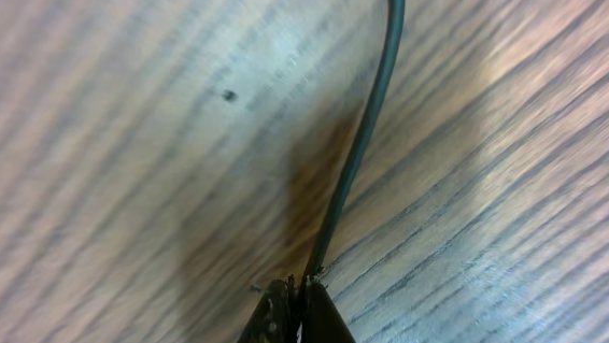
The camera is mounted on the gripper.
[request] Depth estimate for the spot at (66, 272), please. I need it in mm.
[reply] Approx. 111 millimeters
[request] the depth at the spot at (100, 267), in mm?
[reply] Approx. 110 millimeters
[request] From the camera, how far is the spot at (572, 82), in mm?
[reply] Approx. 97 millimeters
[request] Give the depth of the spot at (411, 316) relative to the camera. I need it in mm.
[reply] Approx. 108 millimeters
